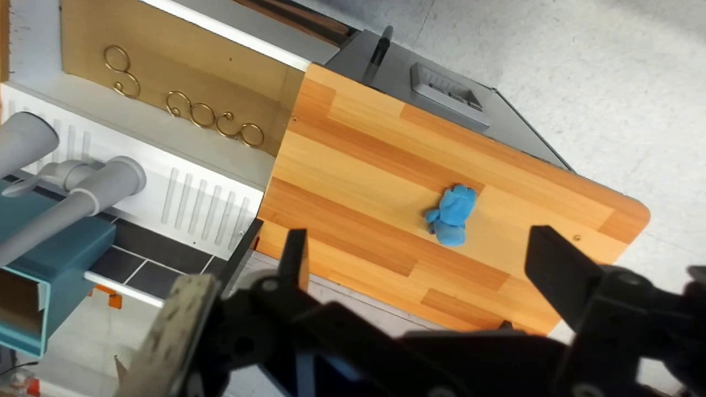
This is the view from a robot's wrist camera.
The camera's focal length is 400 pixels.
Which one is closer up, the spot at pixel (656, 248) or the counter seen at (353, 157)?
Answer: the counter seen at (353, 157)
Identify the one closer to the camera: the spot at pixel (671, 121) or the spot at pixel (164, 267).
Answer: the spot at pixel (164, 267)
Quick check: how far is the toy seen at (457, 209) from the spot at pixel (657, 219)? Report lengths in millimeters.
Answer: 937 millimeters
